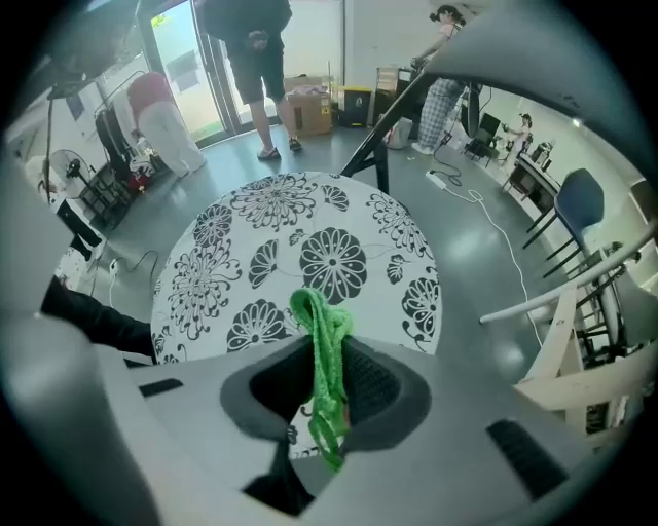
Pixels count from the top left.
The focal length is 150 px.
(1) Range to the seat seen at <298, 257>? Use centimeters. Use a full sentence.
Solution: Looking through the camera, the seat seen at <298, 257> is about 19.2 centimeters away.
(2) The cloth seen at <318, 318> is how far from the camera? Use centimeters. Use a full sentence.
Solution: The range from the camera to the cloth seen at <318, 318> is 10.3 centimeters.
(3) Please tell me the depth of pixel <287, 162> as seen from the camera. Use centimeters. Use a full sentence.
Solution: Looking through the camera, pixel <287, 162> is about 114.1 centimeters away.
